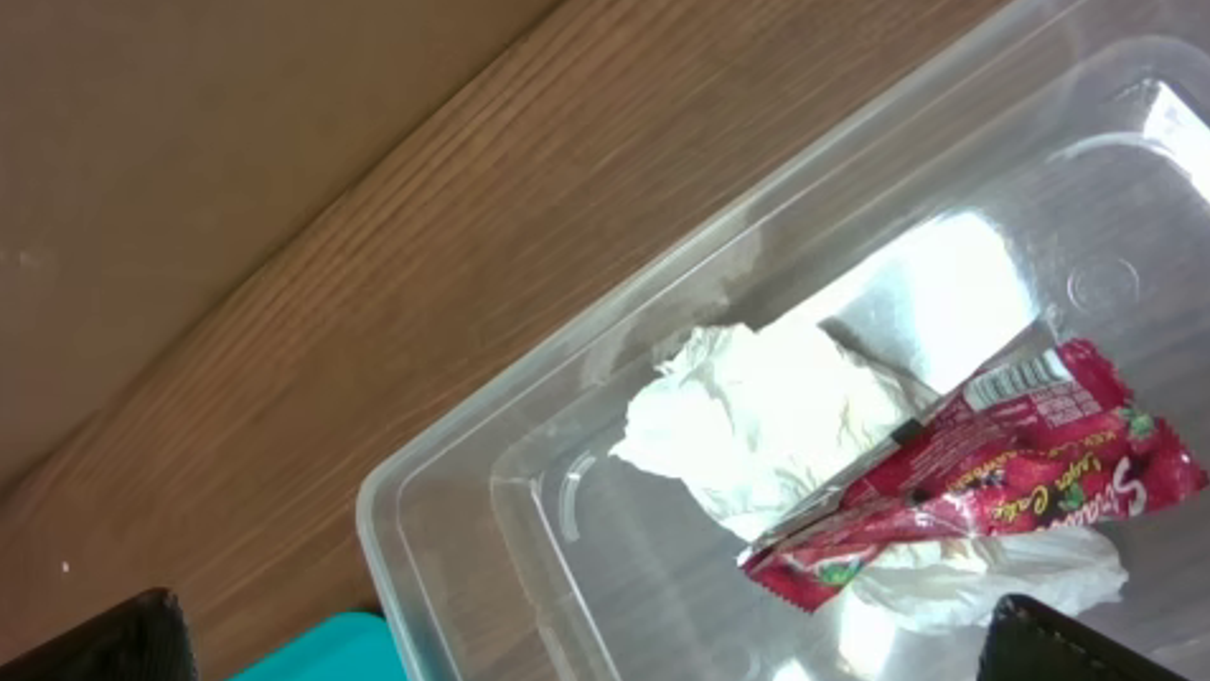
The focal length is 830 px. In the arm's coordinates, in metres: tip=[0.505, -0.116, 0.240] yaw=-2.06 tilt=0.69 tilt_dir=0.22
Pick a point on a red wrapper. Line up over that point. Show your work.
Red wrapper: pixel (1038, 453)
Going straight down, the gripper lands at: (864, 485)
Error right in the image ≈ 0.050 m
Error up in the image ≈ 0.011 m
Image right, in the arm's axes = (cos(yaw), sin(yaw)) = (cos(-2.06), sin(-2.06)) = (-0.470, -0.883)
Image up, in the arm's axes = (-sin(yaw), cos(yaw)) = (0.883, -0.470)
Move = error right · image right + error up · image up = 0.050 · (-0.470, -0.883) + 0.011 · (0.883, -0.470) = (-0.014, -0.049) m
Target = tip + move = (0.505, -0.116) + (-0.014, -0.049) = (0.491, -0.165) m
Length of the move = √((-0.014)² + (-0.049)²) = 0.051 m
Already lined up (within 0.02 m)? 0.051 ≥ 0.02, so no
